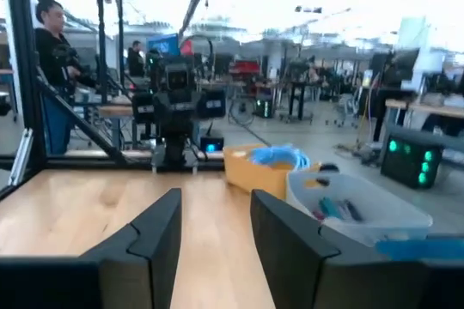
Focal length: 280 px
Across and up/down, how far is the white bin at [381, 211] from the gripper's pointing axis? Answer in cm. right 28.9 cm, then down 18.5 cm
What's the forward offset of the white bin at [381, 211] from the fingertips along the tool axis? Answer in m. 0.282 m
